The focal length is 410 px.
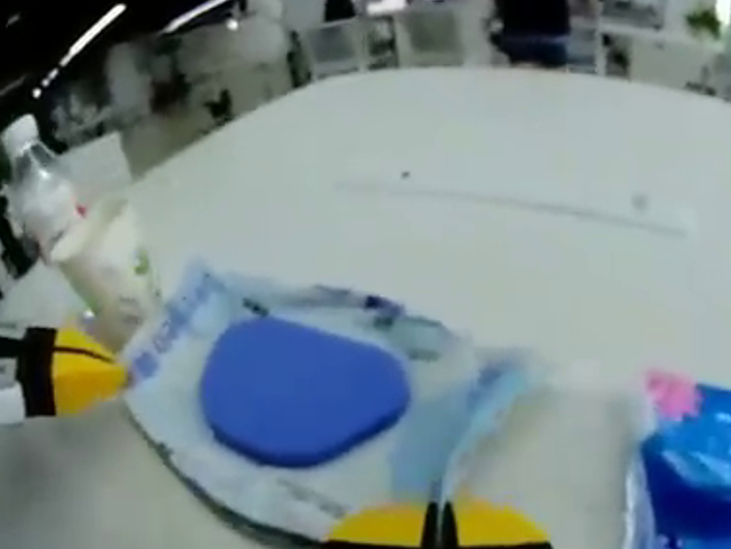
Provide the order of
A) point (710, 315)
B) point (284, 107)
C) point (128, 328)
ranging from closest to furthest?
point (710, 315), point (128, 328), point (284, 107)

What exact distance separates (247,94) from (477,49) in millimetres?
2337

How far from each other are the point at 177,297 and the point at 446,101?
47.9 centimetres

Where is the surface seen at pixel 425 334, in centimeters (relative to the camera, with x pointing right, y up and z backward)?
(2.7, -2.7, -18.5)

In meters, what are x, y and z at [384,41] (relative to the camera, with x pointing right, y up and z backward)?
(0.078, 1.699, -2.670)

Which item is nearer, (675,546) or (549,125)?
(675,546)

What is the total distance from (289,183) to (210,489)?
1.030 feet

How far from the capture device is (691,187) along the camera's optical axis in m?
0.27

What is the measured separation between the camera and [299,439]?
0.15 meters

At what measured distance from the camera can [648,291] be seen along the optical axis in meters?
0.19

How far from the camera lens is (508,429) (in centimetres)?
14.9

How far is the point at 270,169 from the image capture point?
45.7 centimetres

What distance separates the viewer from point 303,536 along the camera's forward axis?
123mm

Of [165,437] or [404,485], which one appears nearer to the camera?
[404,485]

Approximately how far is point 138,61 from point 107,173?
3.77m

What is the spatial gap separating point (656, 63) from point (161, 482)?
3046 mm

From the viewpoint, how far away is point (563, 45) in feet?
6.45

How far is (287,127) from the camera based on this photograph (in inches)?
24.15

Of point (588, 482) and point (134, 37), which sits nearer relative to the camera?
point (588, 482)

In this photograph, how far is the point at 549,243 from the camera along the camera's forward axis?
0.790ft

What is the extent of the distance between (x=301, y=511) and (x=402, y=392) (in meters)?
0.06

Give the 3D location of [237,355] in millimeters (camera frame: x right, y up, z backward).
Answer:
(-65, -39, -197)

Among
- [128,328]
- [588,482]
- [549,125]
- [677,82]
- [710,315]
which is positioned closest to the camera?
[588,482]
